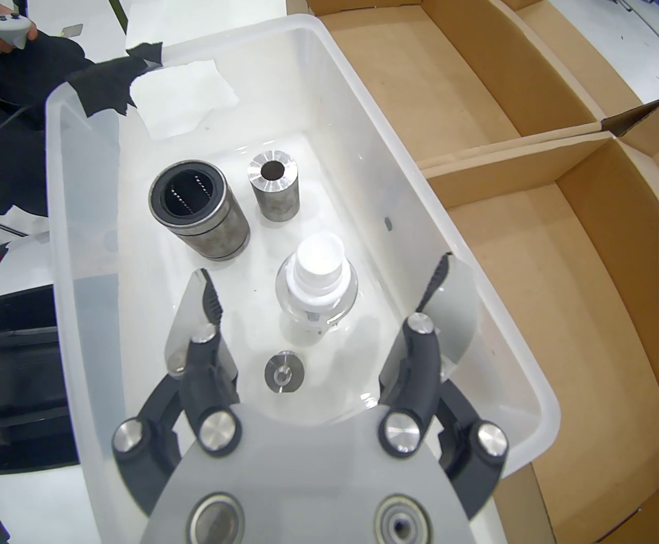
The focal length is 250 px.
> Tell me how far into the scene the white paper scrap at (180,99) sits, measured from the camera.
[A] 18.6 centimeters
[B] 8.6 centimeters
A
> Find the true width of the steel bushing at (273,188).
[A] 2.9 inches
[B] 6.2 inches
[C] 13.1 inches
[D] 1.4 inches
D
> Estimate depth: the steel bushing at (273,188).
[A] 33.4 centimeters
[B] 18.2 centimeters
B
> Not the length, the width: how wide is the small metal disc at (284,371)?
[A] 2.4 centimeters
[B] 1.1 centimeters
A
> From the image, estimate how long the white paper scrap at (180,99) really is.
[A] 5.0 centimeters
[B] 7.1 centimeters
B
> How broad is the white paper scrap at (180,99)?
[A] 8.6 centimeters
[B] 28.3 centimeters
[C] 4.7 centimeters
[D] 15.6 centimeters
C
